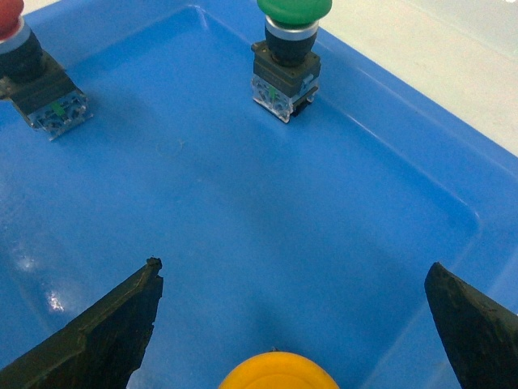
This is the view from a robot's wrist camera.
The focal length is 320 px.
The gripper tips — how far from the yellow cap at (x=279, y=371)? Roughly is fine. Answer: Estimated at 1 in.
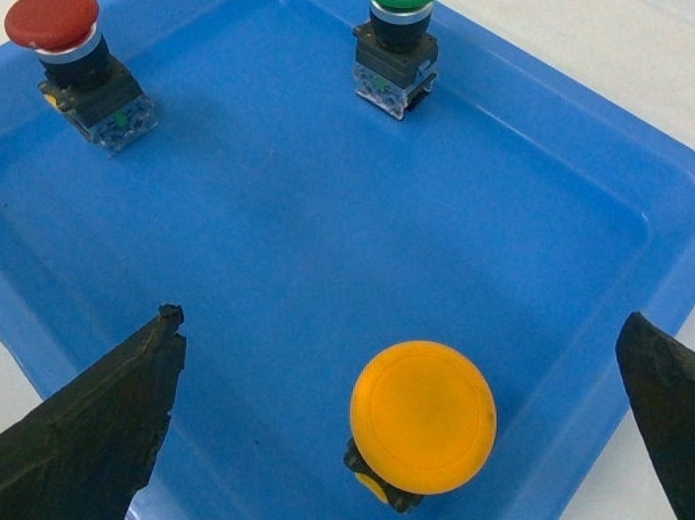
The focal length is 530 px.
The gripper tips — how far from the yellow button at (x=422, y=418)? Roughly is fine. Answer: Estimated at 2 in.
